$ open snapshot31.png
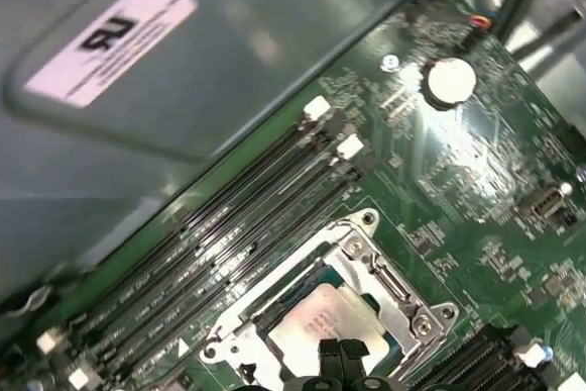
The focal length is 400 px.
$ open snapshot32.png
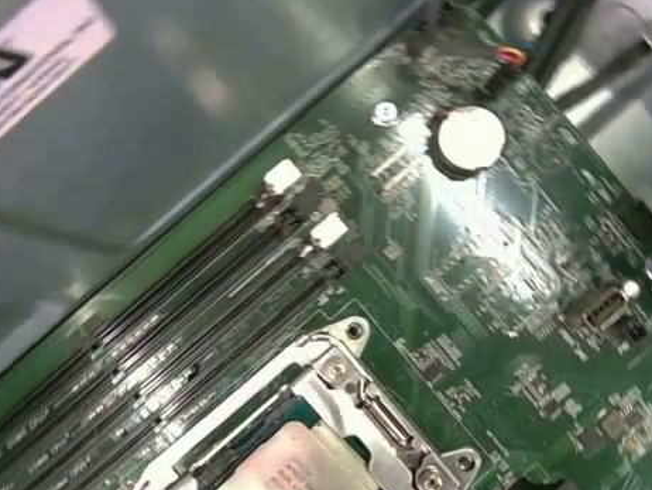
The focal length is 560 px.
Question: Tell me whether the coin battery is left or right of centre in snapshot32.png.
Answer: Right

